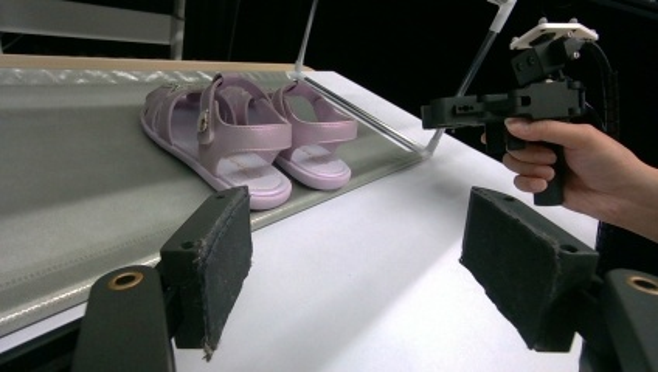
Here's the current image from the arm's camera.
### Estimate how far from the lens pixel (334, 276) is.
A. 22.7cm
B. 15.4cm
A. 22.7cm

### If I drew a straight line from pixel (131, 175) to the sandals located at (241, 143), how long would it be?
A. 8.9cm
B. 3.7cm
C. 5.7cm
A. 8.9cm

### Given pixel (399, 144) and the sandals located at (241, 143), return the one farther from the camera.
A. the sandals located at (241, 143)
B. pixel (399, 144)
B. pixel (399, 144)

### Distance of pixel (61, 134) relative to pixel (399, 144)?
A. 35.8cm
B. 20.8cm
A. 35.8cm

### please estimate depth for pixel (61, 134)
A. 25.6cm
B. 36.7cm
A. 25.6cm

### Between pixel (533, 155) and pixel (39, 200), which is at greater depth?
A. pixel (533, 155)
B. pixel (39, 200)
A. pixel (533, 155)

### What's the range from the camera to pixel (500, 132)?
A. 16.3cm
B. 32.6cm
B. 32.6cm

